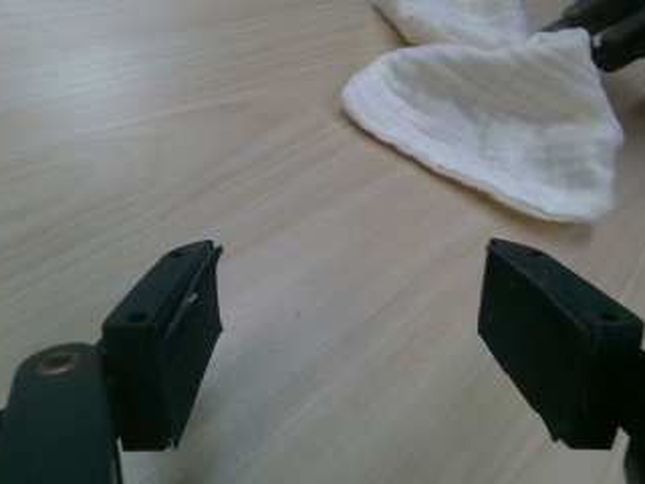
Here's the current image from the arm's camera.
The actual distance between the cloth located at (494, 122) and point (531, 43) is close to 3.9 centimetres.
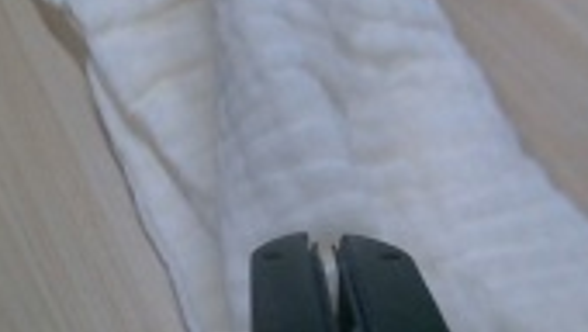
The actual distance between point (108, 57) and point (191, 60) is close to 2.1 centimetres.
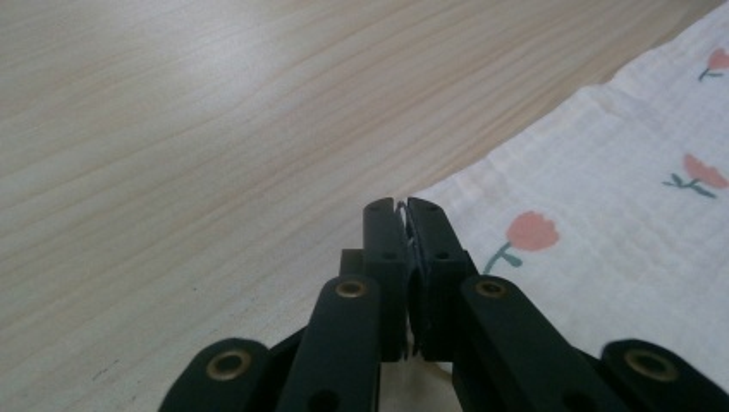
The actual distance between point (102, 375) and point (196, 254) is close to 3.8 centimetres.
